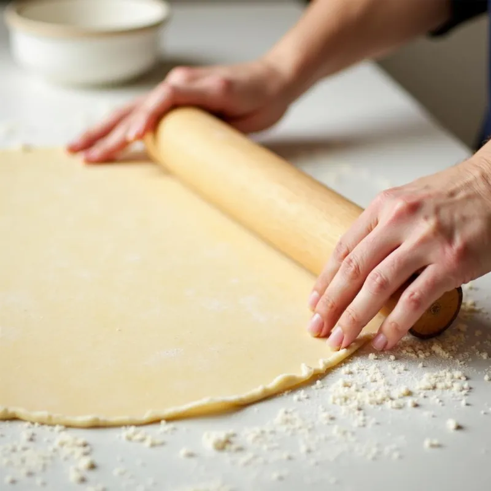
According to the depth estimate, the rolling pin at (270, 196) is 87.4 cm from the camera.
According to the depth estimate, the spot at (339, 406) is 70.7 cm from the camera.
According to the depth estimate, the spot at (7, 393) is 70.6 cm from the camera.
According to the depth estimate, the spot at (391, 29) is 110.6 cm from the camera.
